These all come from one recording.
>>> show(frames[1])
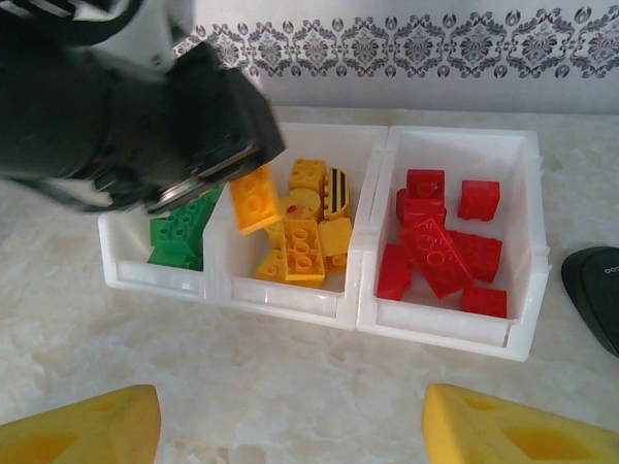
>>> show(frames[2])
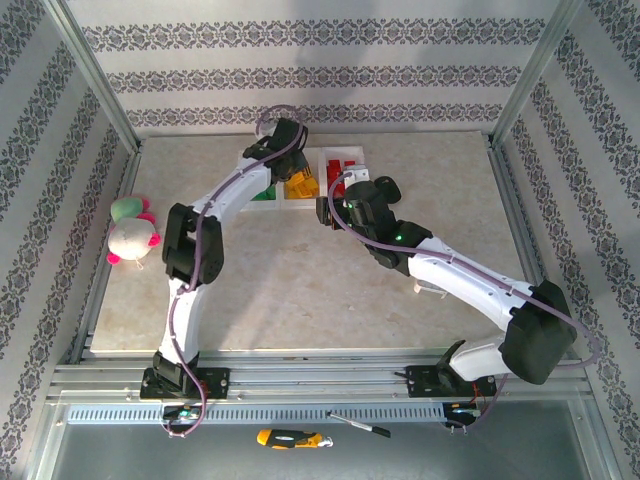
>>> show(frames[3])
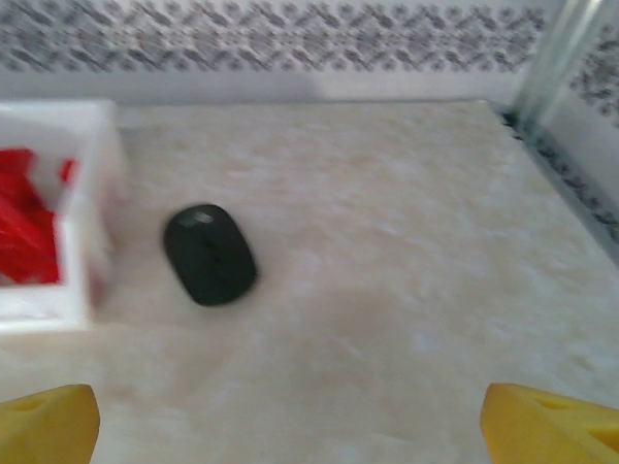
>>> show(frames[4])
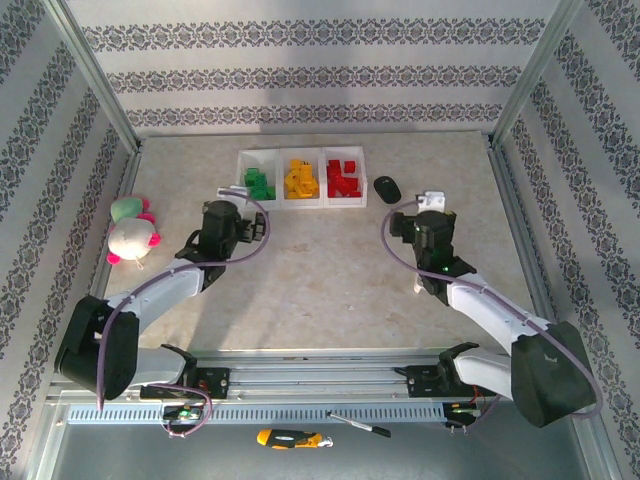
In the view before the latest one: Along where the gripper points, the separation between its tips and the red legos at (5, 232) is 7.2 in.
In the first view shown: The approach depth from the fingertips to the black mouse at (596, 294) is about 7.2 in.
